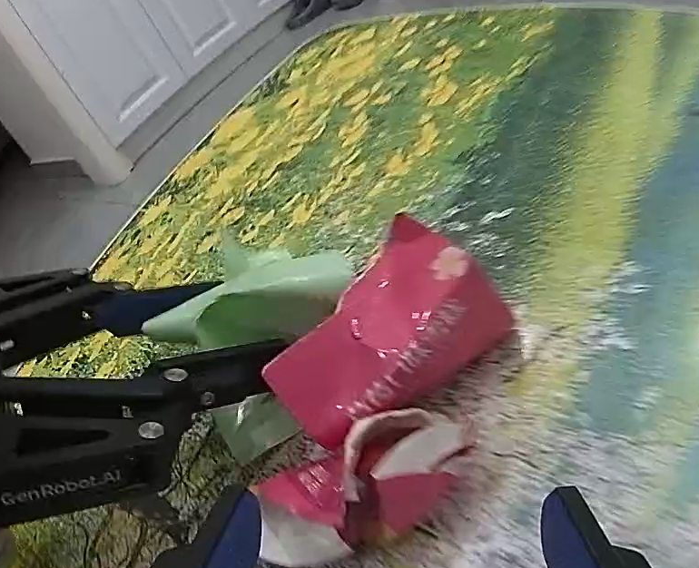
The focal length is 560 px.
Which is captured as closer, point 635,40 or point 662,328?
point 662,328

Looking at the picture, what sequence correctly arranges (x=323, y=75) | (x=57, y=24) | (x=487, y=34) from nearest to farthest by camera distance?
(x=487, y=34)
(x=323, y=75)
(x=57, y=24)

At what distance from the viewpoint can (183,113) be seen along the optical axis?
1858 mm

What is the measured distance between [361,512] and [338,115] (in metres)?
0.266

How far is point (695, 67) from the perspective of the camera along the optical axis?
0.245 m

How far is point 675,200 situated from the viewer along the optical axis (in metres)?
0.193

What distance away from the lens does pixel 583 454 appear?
0.477 ft

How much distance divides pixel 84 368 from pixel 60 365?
0.029 m

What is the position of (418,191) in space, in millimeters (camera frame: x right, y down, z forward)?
(32, -43, 257)

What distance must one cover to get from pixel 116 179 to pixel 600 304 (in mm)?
1811

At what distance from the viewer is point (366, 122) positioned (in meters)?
0.322

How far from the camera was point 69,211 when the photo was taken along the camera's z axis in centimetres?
179.4

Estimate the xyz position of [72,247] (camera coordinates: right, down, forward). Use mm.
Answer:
(-851, -133, 1567)

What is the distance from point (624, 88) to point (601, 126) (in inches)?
1.53

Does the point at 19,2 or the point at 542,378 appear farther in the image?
the point at 19,2

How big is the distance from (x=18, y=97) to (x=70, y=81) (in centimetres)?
32.2

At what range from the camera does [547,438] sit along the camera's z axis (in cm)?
15.3

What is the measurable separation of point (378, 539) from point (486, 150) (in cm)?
18.5

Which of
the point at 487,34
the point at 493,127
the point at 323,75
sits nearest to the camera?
the point at 493,127

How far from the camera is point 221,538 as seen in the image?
0.302 ft

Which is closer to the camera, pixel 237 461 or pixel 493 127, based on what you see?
pixel 237 461

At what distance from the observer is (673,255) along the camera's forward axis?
0.177m

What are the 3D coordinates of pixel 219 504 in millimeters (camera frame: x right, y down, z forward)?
(-26, 43, 102)
